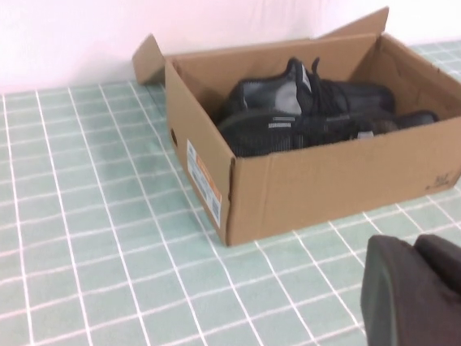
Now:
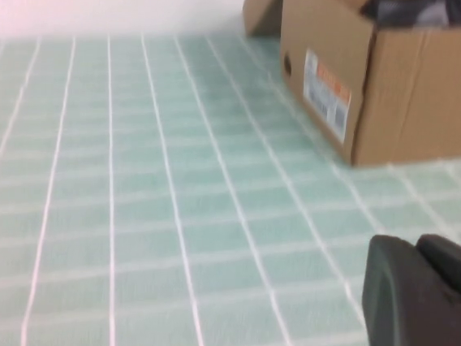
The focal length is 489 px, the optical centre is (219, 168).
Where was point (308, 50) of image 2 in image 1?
[188, 140]
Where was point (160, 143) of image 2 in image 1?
[65, 235]
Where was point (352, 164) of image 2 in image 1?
[227, 245]
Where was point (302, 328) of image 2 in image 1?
out of view
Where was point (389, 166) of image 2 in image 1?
[256, 242]
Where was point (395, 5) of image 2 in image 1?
[258, 89]
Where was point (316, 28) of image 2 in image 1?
[193, 126]
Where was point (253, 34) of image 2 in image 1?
[143, 84]
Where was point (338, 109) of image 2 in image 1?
[214, 200]
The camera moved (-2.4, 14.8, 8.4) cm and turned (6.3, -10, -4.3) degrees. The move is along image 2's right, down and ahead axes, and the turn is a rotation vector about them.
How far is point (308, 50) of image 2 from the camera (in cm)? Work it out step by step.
In image 1: (188, 140)
Lens distortion: small
With the camera's turn undone = (188, 140) rotated by (-6.3, 10, 4.3) degrees = (274, 195)
Disparity in y = 195 - 50 = 145 px
Pixels from centre = 195 - 168 = 27 px
Depth = (focal length * move down - pixels from centre * move ahead) / disparity = (489 * 14.8 - 27 * 8.4) / 145 = (7237.2 - 226.8) / 145 = 7010.4 / 145 = 48.3 cm
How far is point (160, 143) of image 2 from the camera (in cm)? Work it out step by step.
In image 1: (65, 235)
Lens distortion: small
With the camera's turn undone = (65, 235) rotated by (-6.3, 10, 4.3) degrees = (146, 279)
Disparity in y = 279 - 143 = 136 px
Pixels from centre = 279 - 168 = 111 px
Depth = (focal length * move down - pixels from centre * move ahead) / disparity = (489 * 14.8 - 111 * 8.4) / 136 = (7237.2 - 932.4) / 136 = 6304.8 / 136 = 46.4 cm
